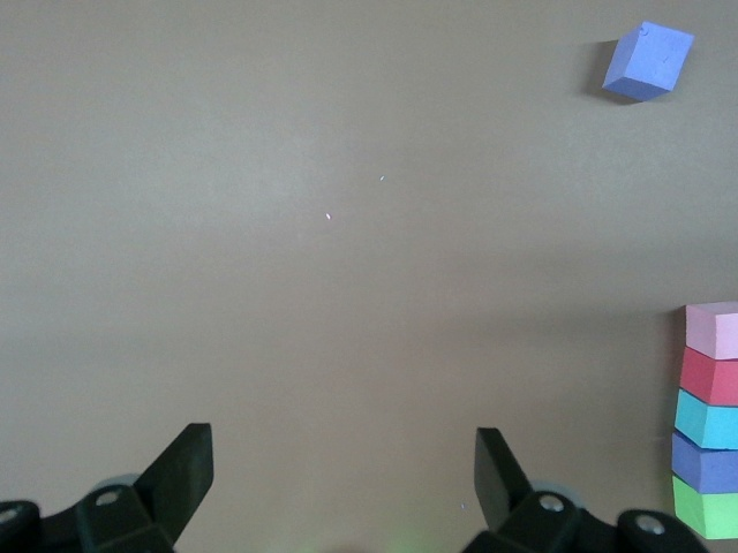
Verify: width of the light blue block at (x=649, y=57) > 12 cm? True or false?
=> False.
